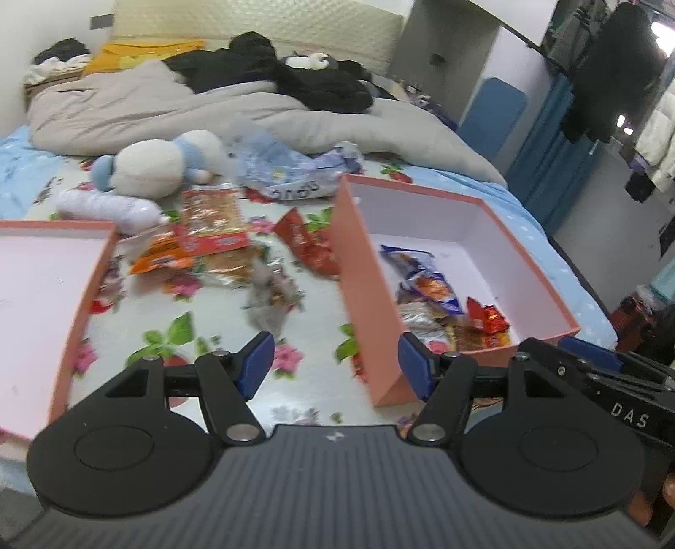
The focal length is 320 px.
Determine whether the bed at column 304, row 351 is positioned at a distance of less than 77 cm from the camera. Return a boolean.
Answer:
true
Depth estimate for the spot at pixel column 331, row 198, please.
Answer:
~65.4 cm
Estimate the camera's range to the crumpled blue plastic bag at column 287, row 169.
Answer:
~62.7 cm
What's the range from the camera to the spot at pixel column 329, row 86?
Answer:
~88.5 cm
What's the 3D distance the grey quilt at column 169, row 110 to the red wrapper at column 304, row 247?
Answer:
~52.0 cm
